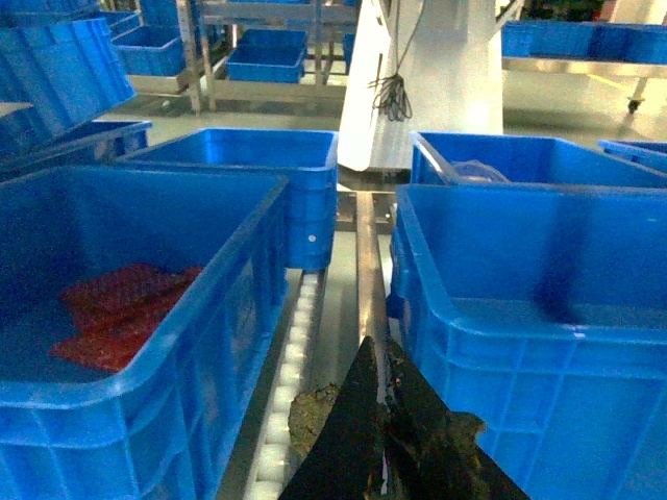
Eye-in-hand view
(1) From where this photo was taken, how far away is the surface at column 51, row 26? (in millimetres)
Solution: about 719mm
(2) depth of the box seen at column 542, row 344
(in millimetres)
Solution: about 239mm
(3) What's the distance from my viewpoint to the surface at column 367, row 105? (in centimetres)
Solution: about 128.4cm
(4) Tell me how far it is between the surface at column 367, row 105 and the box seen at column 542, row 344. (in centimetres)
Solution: about 116.7cm
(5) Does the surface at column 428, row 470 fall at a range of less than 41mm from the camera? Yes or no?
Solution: no
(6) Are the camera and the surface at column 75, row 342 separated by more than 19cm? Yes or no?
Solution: yes
